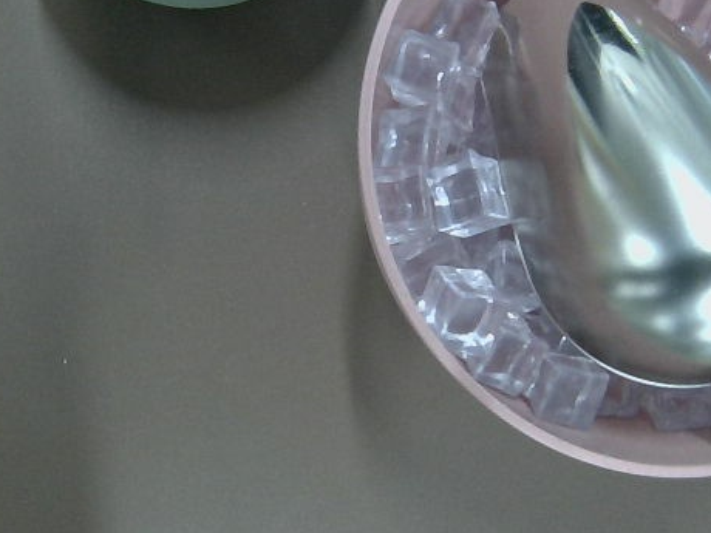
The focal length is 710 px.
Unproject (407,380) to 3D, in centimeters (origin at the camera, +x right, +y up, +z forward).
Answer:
(2.2, -4.9, 30.6)

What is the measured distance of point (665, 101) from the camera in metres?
0.236

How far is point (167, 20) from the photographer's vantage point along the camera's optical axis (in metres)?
0.298

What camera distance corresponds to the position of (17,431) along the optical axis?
0.900ft

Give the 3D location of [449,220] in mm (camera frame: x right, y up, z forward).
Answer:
(32, 16, 254)

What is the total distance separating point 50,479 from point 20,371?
0.147 feet

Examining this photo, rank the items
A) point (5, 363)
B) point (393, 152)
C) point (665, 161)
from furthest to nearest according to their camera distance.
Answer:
point (5, 363)
point (393, 152)
point (665, 161)

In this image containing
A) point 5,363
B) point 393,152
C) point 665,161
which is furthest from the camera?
point 5,363

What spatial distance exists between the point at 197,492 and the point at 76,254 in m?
0.109

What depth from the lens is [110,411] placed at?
0.924 ft

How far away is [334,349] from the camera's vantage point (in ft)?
0.987

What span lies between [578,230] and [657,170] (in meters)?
0.029

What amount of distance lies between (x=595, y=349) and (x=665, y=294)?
0.029 meters

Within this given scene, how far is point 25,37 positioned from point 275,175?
116 millimetres

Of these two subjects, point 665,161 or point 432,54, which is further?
point 432,54

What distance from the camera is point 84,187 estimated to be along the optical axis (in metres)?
0.286

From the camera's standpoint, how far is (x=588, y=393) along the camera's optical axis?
0.806 ft

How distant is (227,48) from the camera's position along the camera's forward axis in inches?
11.87

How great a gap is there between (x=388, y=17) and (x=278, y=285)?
12.5cm

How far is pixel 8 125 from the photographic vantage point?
28.2cm

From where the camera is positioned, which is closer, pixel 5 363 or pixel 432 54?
pixel 432 54

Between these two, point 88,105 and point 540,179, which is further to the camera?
point 88,105

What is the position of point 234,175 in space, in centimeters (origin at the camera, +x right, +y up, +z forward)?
(-5.1, 3.8, 29.8)
